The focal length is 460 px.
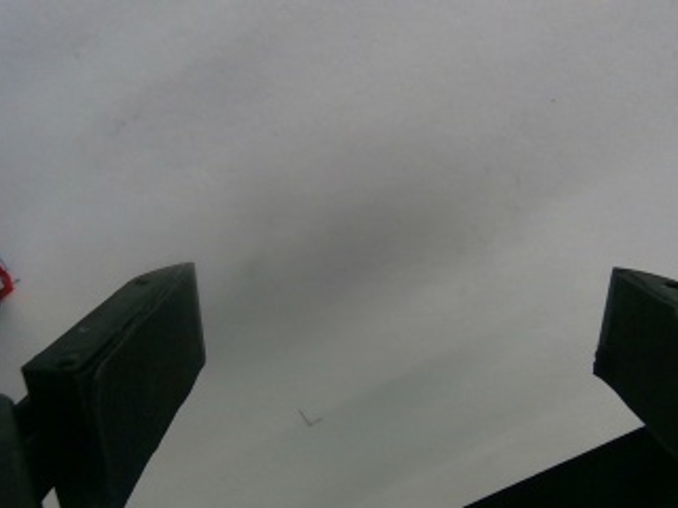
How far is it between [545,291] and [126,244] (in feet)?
0.429

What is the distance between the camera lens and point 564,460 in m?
0.163

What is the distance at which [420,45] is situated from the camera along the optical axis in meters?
0.125

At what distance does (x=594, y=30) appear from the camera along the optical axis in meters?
0.125

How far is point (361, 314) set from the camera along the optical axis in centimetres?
14.6

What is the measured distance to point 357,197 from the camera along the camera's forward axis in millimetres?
136

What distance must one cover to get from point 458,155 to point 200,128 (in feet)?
0.244

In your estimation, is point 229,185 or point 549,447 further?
point 549,447

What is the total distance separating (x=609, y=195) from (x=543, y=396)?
7.1 centimetres

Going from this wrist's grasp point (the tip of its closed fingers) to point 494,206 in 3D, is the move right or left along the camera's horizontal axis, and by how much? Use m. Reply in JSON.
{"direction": "right", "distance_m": 0.034}

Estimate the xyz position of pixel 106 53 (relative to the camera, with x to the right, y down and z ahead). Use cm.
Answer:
(-6.2, -5.4, 12.5)

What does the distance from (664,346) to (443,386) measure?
8.6 cm

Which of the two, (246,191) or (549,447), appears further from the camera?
(549,447)

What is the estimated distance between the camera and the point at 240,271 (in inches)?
5.58

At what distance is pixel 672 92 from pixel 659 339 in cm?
9.2

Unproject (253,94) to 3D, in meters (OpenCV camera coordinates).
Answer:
(-0.024, -0.044, 0.128)

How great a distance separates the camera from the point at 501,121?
0.131m

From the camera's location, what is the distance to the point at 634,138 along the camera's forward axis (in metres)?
0.133

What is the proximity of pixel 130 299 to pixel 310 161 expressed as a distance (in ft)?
0.222

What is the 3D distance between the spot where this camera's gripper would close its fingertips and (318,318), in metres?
0.040

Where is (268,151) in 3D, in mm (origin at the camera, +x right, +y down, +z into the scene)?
(-20, -29, 132)

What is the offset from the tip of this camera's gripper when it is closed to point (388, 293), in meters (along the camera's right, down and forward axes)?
(0.003, 0.005, 0.031)

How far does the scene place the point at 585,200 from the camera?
13.8 centimetres

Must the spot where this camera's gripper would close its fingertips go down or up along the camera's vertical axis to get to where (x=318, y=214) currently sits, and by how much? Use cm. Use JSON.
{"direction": "up", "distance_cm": 1.9}
